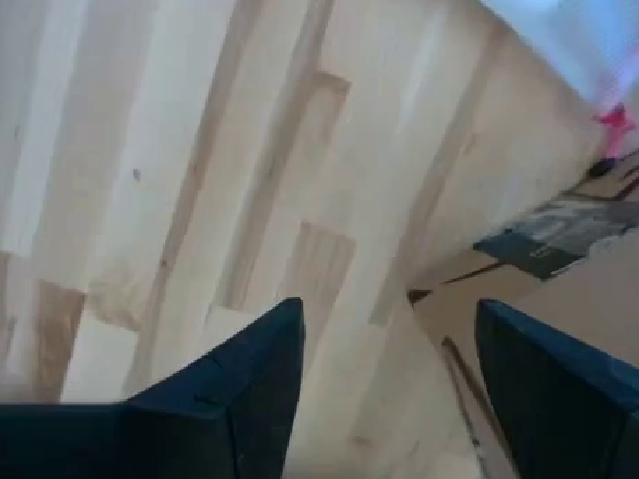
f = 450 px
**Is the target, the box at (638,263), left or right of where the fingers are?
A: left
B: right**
B

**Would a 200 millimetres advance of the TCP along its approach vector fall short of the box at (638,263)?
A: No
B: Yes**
A

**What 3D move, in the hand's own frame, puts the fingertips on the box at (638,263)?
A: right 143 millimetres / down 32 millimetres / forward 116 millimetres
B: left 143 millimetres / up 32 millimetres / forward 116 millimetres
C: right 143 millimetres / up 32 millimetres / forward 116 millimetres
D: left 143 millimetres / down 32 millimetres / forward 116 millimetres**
A

